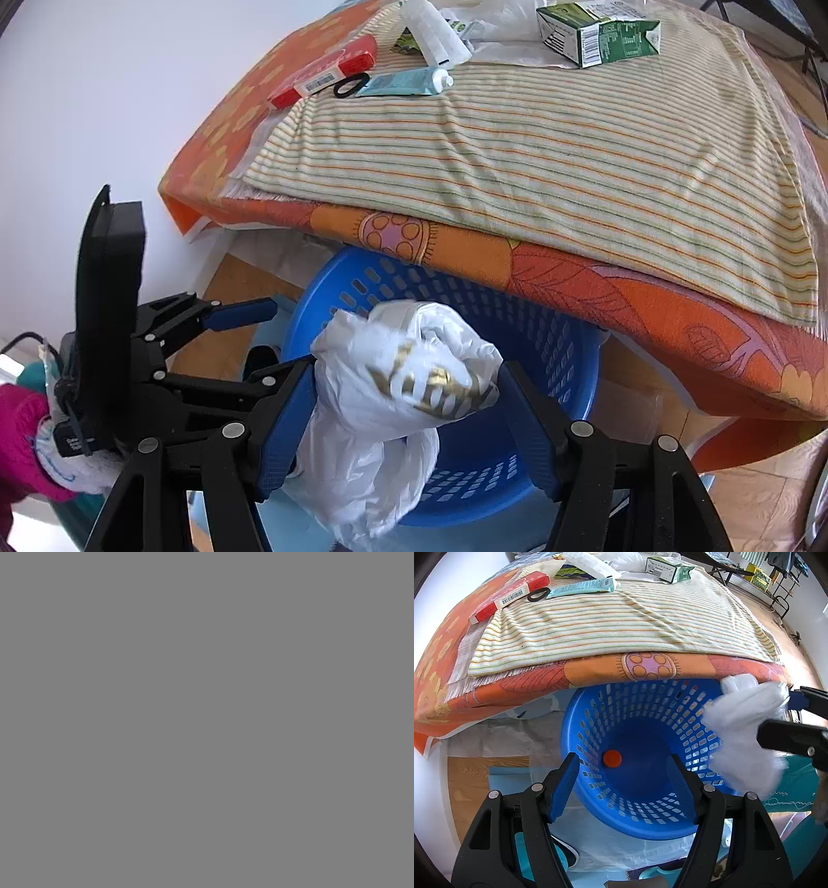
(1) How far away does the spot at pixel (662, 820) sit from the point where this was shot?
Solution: 17.3 centimetres
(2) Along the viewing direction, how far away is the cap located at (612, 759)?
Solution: 38.0 centimetres
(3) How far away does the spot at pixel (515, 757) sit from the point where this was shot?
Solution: 39.0 centimetres
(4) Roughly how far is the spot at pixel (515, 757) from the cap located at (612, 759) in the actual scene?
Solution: 29.9 centimetres
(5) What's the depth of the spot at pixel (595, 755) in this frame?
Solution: 31.7 centimetres
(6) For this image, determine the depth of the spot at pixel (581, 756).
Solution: 20.4 centimetres
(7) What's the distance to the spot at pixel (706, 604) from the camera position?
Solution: 20.0 centimetres
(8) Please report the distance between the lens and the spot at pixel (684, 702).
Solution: 29.3 centimetres
